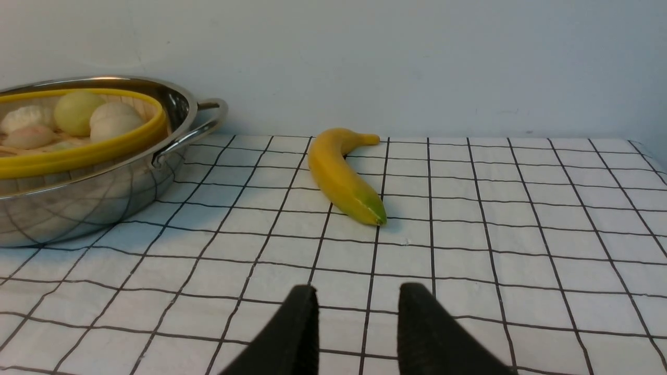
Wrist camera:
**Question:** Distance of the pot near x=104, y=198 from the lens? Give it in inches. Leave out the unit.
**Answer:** 16.1

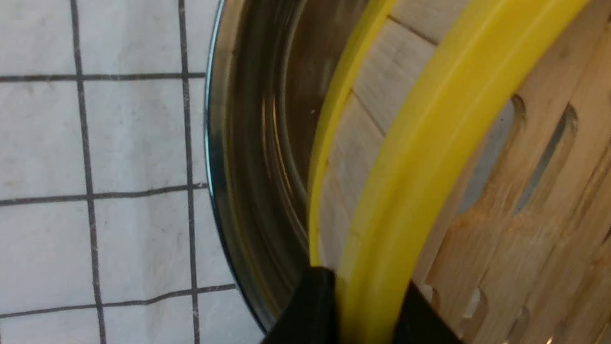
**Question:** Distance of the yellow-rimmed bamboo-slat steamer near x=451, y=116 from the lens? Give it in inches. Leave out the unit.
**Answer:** 2.7

